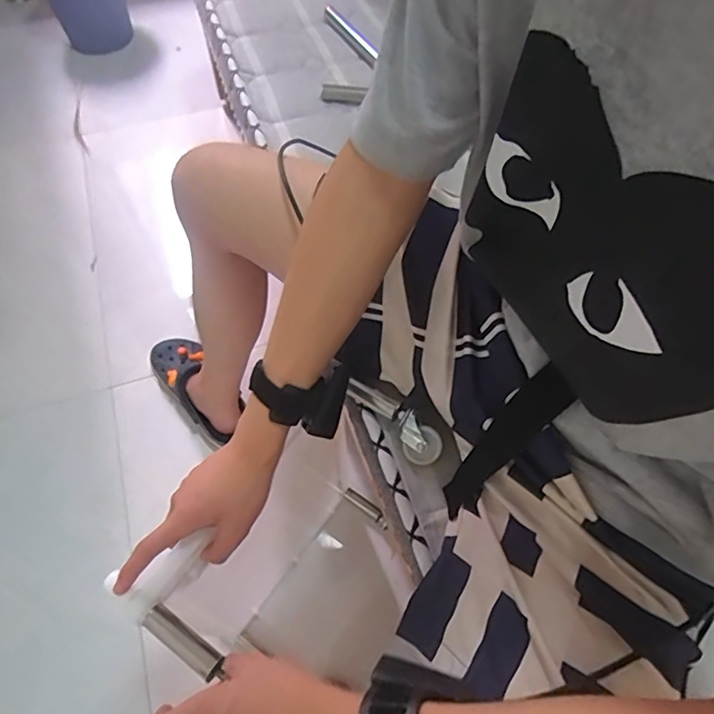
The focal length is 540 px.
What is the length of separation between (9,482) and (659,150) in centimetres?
106.6

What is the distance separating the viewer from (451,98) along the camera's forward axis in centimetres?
32.9

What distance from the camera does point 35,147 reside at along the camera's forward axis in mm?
1458

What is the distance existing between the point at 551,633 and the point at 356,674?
46.3 cm

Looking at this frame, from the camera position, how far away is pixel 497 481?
43.8 cm

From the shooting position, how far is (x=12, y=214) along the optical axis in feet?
4.46

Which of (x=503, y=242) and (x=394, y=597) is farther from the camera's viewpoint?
(x=394, y=597)

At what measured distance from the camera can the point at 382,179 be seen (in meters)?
0.38

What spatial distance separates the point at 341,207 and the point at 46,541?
85.3 cm

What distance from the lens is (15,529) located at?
3.007 feet

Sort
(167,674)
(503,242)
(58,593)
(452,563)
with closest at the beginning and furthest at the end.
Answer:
1. (503,242)
2. (452,563)
3. (167,674)
4. (58,593)

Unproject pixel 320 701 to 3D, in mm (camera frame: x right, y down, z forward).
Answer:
(-23, 215, 335)

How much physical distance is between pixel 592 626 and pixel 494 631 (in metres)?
0.07

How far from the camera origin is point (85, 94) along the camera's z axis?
1497 millimetres

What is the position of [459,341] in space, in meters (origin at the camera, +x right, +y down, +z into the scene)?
(0.093, -0.014, 0.488)

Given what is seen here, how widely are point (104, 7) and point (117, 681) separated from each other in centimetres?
173.1

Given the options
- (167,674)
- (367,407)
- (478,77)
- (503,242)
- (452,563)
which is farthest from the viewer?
(167,674)

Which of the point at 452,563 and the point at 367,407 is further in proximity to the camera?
the point at 367,407

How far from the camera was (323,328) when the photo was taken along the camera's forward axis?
42.0cm

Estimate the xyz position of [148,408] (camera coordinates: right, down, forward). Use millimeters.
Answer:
(-380, 94, 981)

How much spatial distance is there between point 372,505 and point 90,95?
4.499 ft

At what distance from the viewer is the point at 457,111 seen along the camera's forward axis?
1.096 feet
